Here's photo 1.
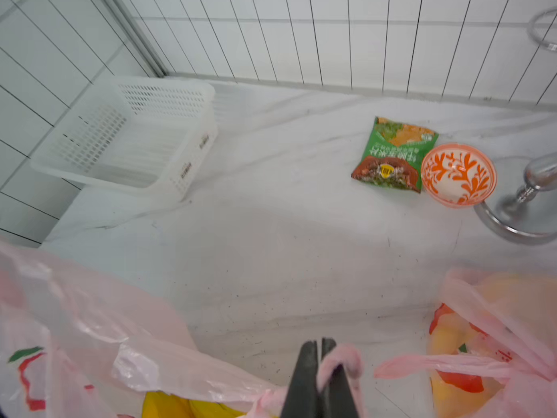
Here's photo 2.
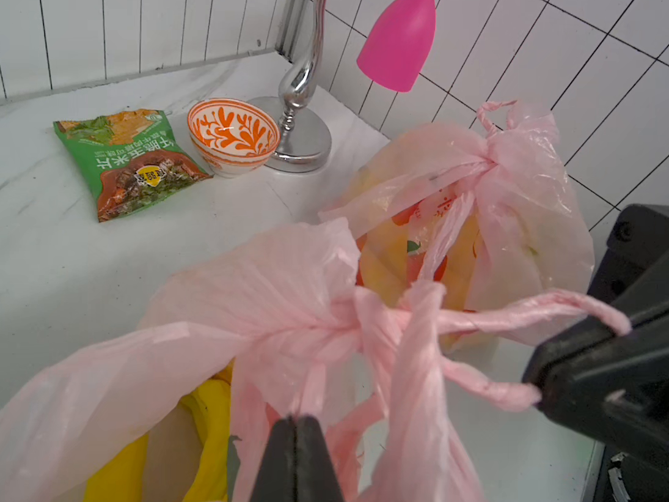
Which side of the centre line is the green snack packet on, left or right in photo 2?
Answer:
left
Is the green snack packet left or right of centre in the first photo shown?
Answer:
right
